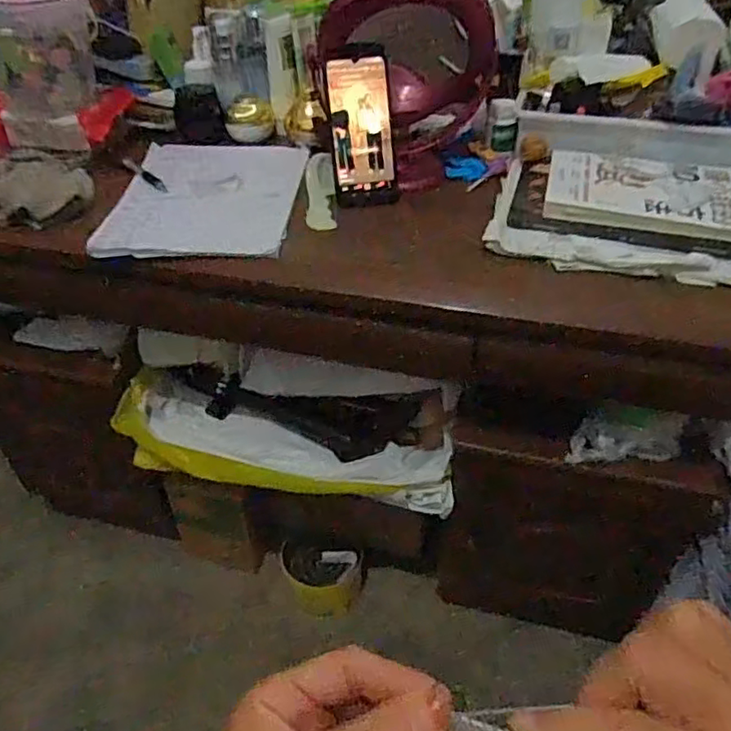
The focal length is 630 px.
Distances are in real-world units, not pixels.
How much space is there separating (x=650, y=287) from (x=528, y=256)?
12.5cm

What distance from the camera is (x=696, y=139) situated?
774 mm

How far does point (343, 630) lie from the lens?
3.468 feet

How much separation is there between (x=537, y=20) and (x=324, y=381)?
1.835 feet

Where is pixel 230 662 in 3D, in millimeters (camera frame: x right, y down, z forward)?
(-237, 523, 1089)

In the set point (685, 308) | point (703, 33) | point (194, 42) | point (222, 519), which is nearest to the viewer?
point (685, 308)

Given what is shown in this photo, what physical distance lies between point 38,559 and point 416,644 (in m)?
0.670

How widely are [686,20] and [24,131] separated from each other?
0.862 metres

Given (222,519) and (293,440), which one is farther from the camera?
(222,519)

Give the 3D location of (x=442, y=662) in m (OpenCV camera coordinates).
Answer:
(0.126, 0.489, 1.024)

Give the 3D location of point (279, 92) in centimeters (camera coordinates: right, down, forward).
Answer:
(-12.3, -38.8, 92.2)

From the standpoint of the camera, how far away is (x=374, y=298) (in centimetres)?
68.9

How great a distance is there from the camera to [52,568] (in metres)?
1.089

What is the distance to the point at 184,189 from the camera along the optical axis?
0.797 meters

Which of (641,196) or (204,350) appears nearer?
(641,196)

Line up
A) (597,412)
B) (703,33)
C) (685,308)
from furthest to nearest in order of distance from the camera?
1. (703,33)
2. (597,412)
3. (685,308)

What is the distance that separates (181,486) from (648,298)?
0.793 meters

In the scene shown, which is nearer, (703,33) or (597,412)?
(597,412)

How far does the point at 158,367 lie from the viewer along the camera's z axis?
923mm

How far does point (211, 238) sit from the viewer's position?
28.11 inches

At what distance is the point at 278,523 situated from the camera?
1077 mm

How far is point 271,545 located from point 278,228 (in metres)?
0.585

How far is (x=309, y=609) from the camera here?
3.479 feet
